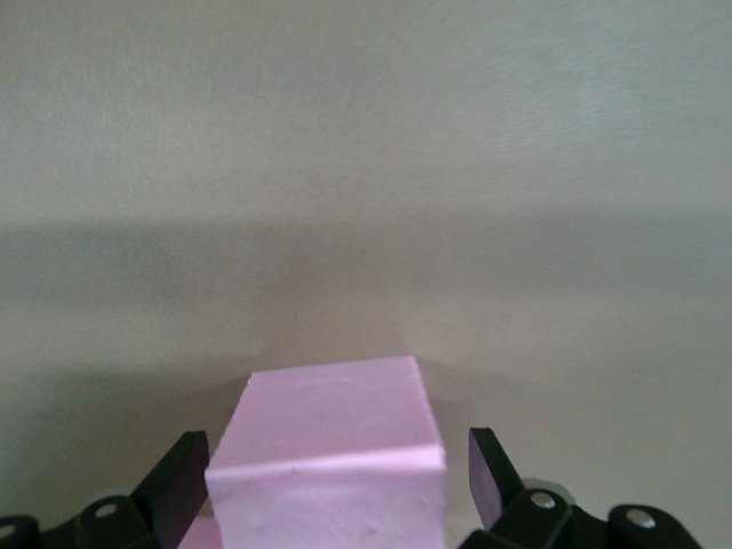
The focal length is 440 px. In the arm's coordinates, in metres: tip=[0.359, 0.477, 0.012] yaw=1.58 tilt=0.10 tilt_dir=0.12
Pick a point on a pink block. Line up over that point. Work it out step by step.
Pink block: pixel (328, 459)
Where the gripper would land: (339, 437)
Offset right in the picture ≈ 0.000 m
Offset up in the picture ≈ 0.022 m (measured in the arm's xy plane; from this camera angle, the point appears below the landing spot)
Picture right, in the arm's axes = (cos(yaw), sin(yaw)) = (cos(1.58), sin(1.58)) = (-0.009, 1.000)
Picture up, in the arm's axes = (-sin(yaw), cos(yaw)) = (-1.000, -0.009)
Move = offset right × picture right + offset up × picture up = 0.000 × (-0.009, 1.000) + 0.022 × (-1.000, -0.009) = (-0.022, 0.000) m
New position = tip + move = (0.359, 0.477) + (-0.022, 0.000) = (0.337, 0.477) m
Length of the move = √((-0.022)² + 0.000²) = 0.022 m
Already lined up (within 0.02 m)? 0.022 ≥ 0.02, so no
